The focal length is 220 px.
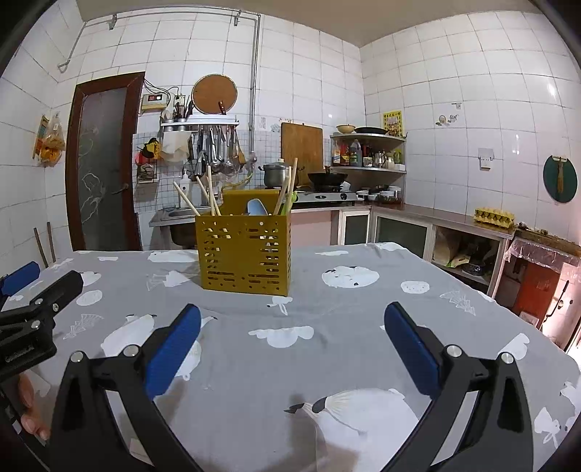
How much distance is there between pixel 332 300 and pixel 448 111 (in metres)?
2.026

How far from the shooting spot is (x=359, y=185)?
226.7 cm

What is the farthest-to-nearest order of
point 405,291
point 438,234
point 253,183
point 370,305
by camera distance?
point 253,183, point 438,234, point 405,291, point 370,305

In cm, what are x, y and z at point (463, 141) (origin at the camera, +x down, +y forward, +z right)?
(-80.3, 130.8, 141.6)

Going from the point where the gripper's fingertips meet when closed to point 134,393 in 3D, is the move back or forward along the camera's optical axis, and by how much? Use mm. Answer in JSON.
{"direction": "back", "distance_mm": 88}

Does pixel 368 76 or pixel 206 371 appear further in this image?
pixel 368 76

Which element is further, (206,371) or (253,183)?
(253,183)

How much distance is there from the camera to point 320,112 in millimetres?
1917

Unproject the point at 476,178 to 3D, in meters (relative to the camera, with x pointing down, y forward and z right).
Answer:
(-0.478, 1.282, 1.478)

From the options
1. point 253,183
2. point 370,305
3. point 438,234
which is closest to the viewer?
point 370,305

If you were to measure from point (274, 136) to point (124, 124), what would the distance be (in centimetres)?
125.2

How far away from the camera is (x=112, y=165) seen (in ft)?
3.910

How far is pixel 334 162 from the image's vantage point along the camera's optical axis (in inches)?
81.19

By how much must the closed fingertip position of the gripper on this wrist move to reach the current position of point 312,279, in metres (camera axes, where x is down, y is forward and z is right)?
(0.039, 0.277, 0.038)

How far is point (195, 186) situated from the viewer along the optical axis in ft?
5.020

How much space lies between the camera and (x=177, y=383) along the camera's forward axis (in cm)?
16.4

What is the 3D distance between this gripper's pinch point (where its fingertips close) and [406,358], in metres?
0.073

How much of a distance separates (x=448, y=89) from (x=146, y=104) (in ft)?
8.064

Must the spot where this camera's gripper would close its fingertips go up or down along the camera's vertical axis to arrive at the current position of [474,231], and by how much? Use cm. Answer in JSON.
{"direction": "up", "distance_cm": 7.4}

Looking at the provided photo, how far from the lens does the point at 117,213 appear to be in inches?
51.03

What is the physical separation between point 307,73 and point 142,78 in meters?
1.501

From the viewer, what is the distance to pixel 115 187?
4.089 feet

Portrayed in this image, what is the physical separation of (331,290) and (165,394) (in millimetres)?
294

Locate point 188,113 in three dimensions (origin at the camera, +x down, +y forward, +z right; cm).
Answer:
(-92.3, 134.6, -76.1)

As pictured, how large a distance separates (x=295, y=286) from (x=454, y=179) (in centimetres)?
183.8

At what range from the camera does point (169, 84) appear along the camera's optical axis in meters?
1.226
